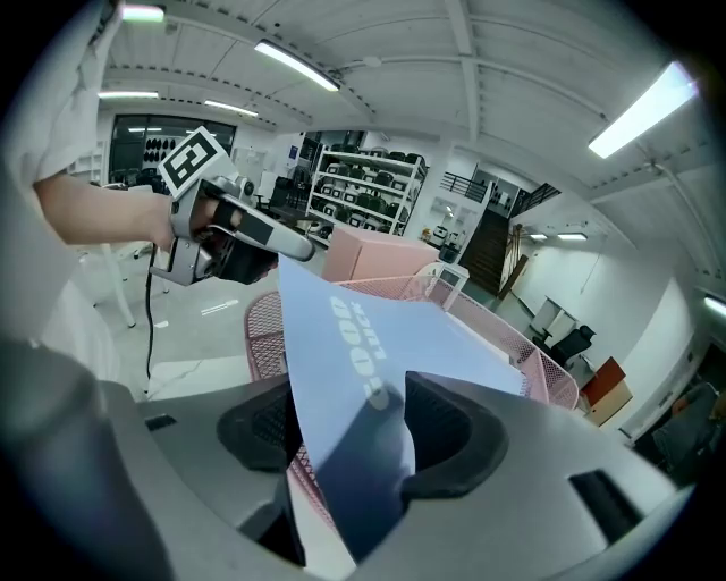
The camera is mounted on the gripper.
How far does the point at (x=348, y=216) lie from the point of view of this shot?
3.14 meters
Work out how far the point at (x=508, y=278) is from the camera's viewpoint.
3.47 meters
Of the point at (x=404, y=262) and the point at (x=421, y=173), is the latter farther from the camera?
yes
